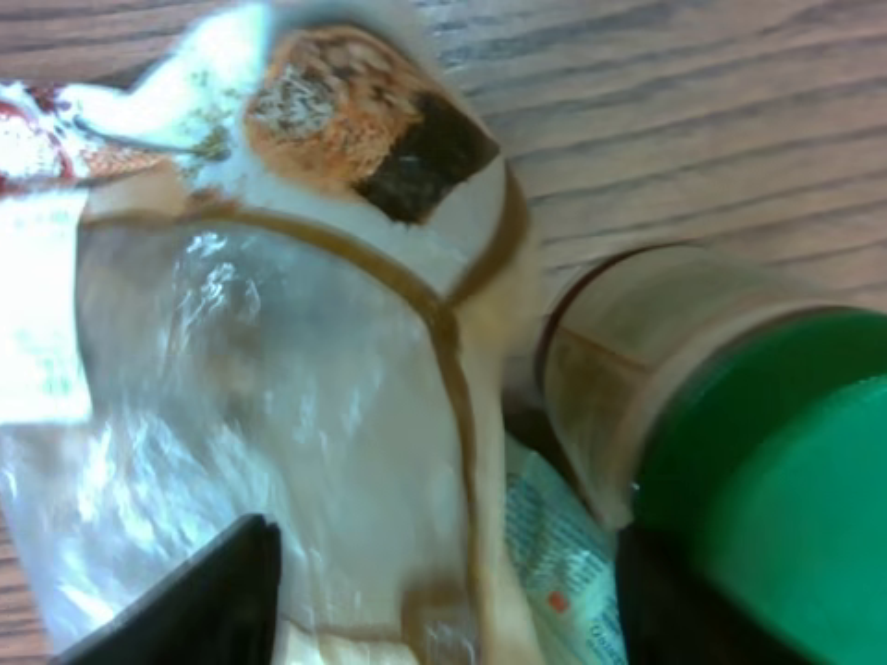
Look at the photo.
Imagine arms parked at each side of the frame. Which arm, right or left, would need to stretch more to reach the packet at x=305, y=276?
right
If a spotlight sweeping sideways lit the green round lid at x=847, y=479 first and then the packet at x=305, y=276, which way was it moving, left or right?
left
